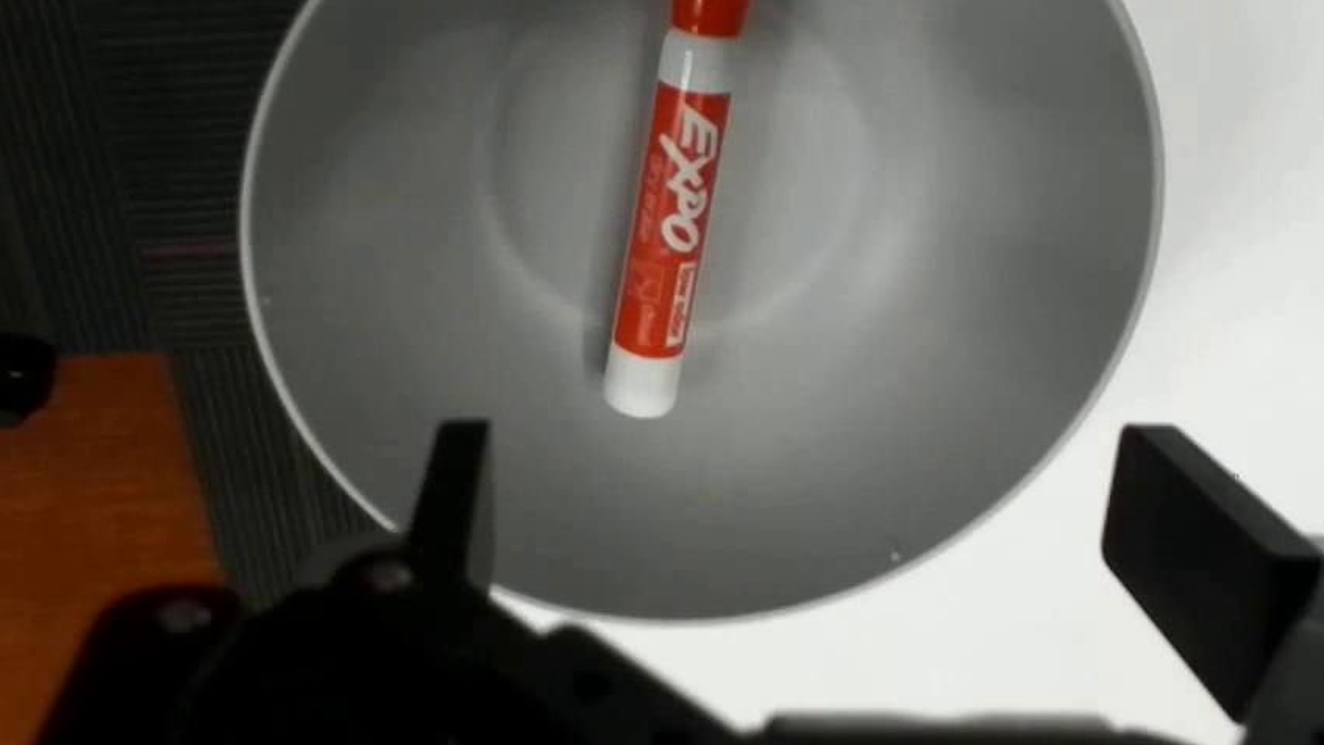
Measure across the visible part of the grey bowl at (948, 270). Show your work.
Actual size ≈ 16.9 cm
Edges: (244, 178), (1153, 221)
Size in pixels = √((1153 - 244)² + (221 - 178)²) = 910 px
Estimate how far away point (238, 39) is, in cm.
97.4
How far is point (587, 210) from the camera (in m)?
0.28
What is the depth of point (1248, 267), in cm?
29.2
